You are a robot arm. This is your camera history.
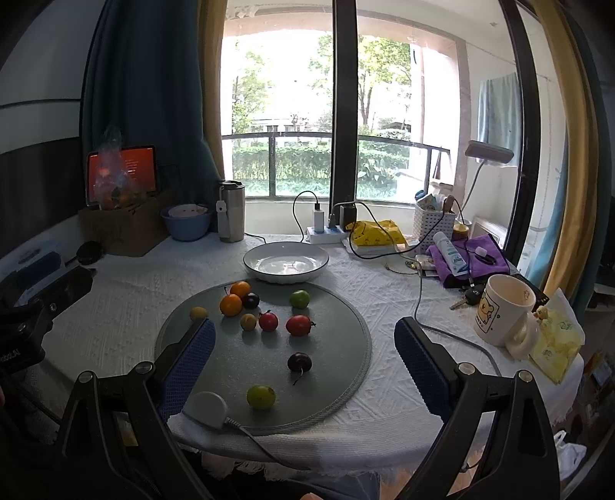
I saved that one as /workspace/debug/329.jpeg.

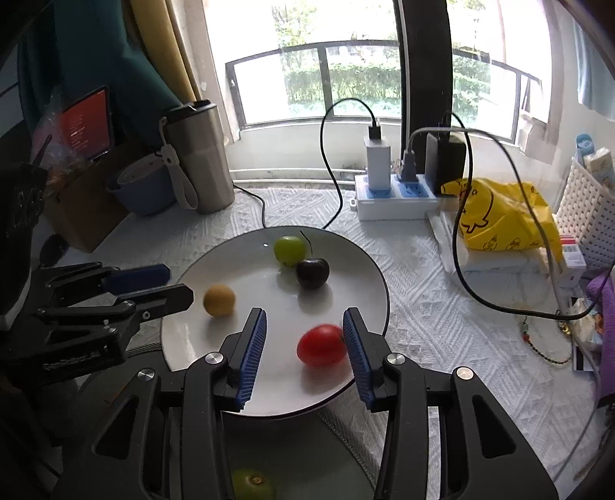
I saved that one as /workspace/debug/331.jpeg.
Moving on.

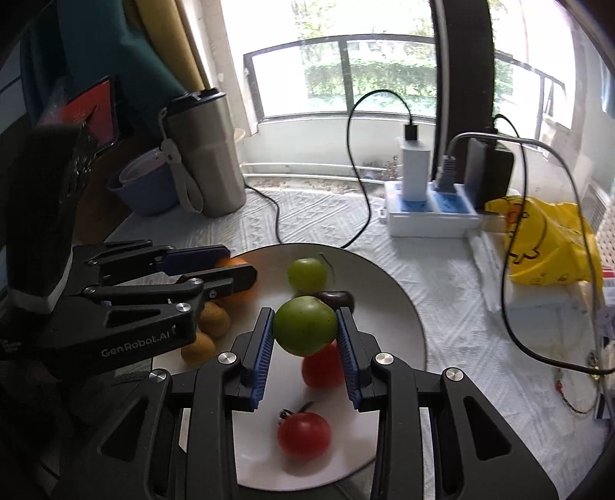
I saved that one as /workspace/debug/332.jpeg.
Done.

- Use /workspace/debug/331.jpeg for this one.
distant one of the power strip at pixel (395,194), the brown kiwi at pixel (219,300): the power strip
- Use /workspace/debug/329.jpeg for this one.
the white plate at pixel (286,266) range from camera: 51 centimetres
